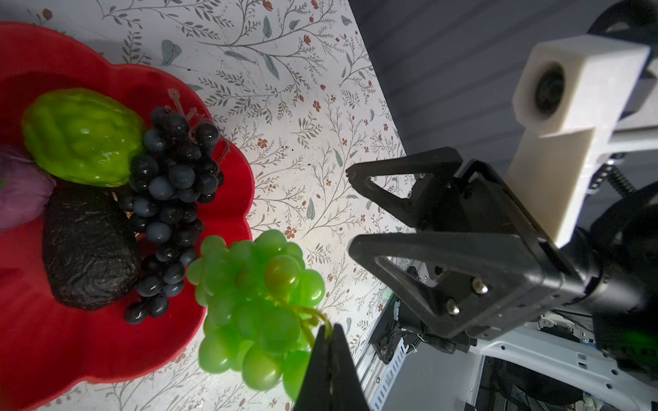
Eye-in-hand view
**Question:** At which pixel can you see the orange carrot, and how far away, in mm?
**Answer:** can't see any orange carrot

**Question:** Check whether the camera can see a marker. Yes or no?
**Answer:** no

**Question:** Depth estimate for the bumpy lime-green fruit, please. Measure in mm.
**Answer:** approx. 157 millimetres

